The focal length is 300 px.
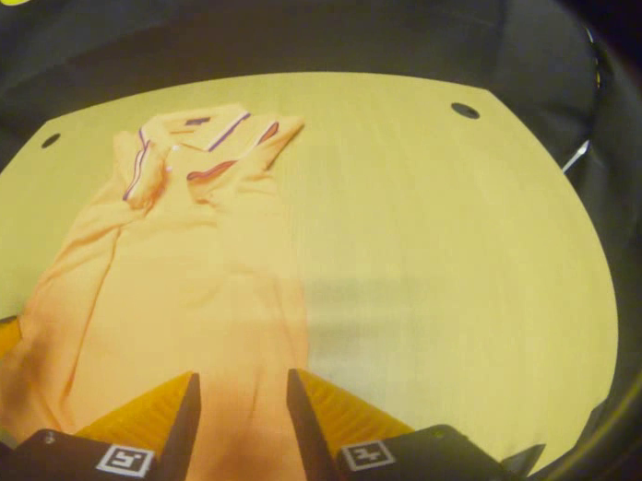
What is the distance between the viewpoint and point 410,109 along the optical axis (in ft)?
1.50

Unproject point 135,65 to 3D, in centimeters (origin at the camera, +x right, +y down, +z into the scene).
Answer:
(-35.6, -45.0, 45.8)

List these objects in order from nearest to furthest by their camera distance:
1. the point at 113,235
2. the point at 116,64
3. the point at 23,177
the point at 113,235, the point at 23,177, the point at 116,64

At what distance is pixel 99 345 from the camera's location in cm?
18.3

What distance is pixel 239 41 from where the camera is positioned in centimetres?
46.0

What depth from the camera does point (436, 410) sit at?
7.39 inches

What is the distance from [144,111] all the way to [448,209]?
22.19 inches

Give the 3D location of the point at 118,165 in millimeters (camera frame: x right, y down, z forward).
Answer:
(-263, -123, 329)

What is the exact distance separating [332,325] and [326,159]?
22.4 cm

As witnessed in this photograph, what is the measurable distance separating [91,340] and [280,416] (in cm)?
17.1

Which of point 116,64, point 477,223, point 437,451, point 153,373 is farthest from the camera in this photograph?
point 116,64

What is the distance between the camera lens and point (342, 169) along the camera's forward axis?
34.6 cm

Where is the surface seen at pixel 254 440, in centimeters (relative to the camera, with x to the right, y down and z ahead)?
(-3.5, 15.7, 16.3)

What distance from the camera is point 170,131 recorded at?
40.1 centimetres

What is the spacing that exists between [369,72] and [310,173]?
0.41 meters

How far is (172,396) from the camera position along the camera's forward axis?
10.3 cm

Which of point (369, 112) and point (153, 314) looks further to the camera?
point (369, 112)

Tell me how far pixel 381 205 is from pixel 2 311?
0.46 meters

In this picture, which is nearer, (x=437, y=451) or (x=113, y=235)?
(x=437, y=451)

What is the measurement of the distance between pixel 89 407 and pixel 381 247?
299 mm

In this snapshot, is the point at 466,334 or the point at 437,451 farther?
the point at 466,334

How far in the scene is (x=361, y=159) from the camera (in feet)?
1.17

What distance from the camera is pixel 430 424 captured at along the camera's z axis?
0.18 meters
